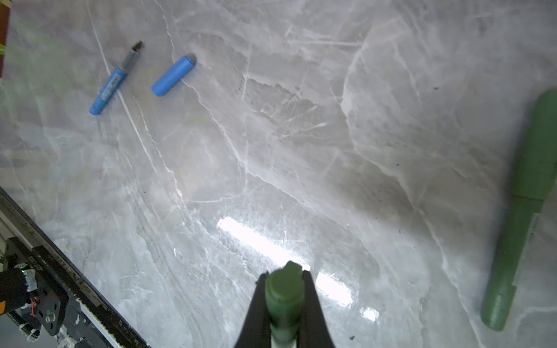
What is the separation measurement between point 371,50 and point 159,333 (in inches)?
14.28

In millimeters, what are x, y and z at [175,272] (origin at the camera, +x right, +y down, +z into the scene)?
(-120, 110, 230)

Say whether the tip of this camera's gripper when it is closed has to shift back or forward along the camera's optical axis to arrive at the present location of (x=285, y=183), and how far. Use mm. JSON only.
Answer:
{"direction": "forward", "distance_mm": 84}

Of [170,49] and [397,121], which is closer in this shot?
[397,121]

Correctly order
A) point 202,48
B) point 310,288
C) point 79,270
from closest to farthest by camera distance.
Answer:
1. point 310,288
2. point 202,48
3. point 79,270

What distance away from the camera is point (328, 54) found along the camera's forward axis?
16.2 centimetres

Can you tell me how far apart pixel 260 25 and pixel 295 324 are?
0.214 m

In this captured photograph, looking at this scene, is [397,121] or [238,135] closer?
[397,121]

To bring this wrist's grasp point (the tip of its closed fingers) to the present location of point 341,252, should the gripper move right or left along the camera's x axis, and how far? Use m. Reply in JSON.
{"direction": "right", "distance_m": 0.053}

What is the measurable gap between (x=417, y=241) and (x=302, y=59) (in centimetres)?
16.3

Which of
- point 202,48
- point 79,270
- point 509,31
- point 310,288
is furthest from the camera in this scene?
point 79,270

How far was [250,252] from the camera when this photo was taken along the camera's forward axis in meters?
0.193

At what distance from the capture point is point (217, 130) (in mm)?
204

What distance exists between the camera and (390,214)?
0.148m

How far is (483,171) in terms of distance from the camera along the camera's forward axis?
12.9cm

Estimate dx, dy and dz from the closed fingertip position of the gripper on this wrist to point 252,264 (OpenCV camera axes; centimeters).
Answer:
(-2.4, 3.3, 9.8)

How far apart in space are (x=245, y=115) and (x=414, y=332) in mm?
215

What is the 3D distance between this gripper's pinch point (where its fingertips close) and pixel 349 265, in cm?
9.0

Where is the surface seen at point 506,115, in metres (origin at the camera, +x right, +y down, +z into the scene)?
(0.145, -0.035, 0.124)

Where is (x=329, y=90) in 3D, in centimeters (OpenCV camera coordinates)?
(4.3, -6.4, 16.3)

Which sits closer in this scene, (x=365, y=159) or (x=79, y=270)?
(x=365, y=159)

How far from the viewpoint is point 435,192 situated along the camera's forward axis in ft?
0.453

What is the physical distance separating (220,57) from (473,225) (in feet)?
0.816

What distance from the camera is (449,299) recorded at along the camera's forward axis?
0.447 ft

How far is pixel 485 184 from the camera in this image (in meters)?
0.128

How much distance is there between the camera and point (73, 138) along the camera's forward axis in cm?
30.0

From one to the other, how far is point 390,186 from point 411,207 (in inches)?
0.78
